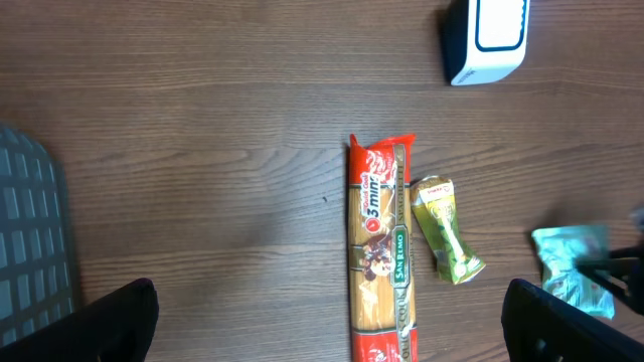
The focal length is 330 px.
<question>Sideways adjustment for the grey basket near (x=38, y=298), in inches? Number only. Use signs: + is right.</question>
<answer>-9.7</answer>
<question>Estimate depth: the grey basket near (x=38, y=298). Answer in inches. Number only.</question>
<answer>11.1</answer>
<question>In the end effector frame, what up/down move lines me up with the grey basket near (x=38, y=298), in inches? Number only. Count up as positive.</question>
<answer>-5.6</answer>
